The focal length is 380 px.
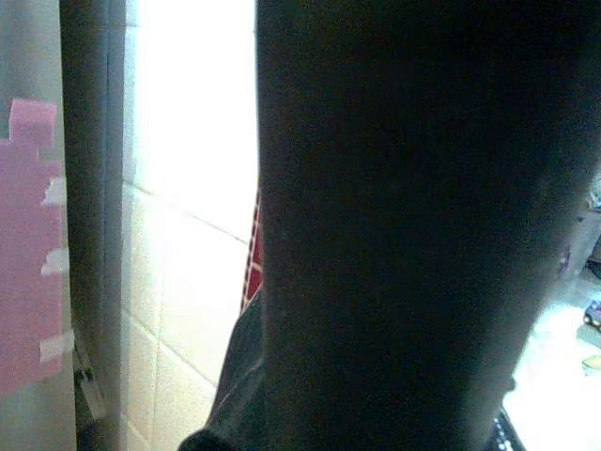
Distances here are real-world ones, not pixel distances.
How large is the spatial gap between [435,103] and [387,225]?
0.079 ft

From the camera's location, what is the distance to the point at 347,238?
75 mm

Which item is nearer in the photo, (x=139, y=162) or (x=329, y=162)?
(x=329, y=162)

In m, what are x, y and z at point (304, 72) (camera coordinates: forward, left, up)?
(0.074, -0.001, 0.029)

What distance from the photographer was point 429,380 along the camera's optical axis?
77mm

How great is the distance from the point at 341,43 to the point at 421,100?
1.9 cm

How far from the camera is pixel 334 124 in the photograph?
0.07m

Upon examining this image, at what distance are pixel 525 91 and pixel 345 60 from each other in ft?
0.11

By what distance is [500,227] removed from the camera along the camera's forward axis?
0.237 feet

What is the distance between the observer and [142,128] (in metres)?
0.56

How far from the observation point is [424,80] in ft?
0.23

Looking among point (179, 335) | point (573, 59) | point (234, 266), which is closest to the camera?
point (573, 59)

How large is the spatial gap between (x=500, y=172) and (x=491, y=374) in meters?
0.04

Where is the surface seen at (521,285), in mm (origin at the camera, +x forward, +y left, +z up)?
(75, -44, -13)

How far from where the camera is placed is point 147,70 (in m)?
0.53

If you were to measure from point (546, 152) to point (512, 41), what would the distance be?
2.1 cm

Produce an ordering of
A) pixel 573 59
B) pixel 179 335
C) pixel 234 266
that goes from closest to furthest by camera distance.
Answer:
pixel 573 59 → pixel 234 266 → pixel 179 335

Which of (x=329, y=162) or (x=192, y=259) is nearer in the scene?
(x=329, y=162)

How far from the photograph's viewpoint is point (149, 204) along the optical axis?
0.58 m

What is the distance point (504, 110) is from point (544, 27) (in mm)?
16

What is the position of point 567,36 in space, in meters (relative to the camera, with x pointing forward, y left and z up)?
(0.067, -0.047, 0.032)

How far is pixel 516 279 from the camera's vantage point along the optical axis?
0.07m

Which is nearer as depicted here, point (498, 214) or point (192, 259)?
point (498, 214)
